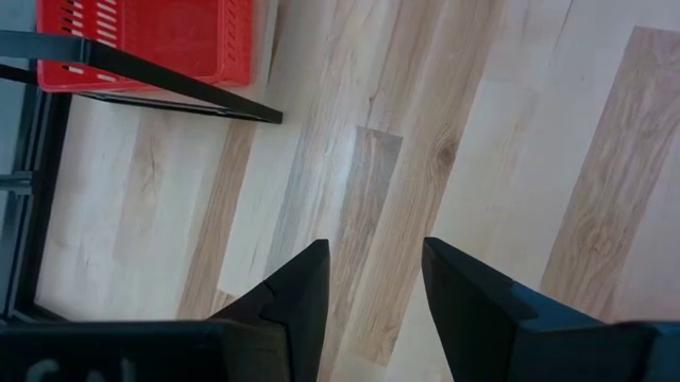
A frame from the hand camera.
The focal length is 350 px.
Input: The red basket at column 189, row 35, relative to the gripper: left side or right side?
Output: left
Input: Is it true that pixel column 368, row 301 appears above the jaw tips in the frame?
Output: no
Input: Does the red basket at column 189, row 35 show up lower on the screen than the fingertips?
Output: no
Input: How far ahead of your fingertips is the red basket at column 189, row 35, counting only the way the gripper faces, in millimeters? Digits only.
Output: 246
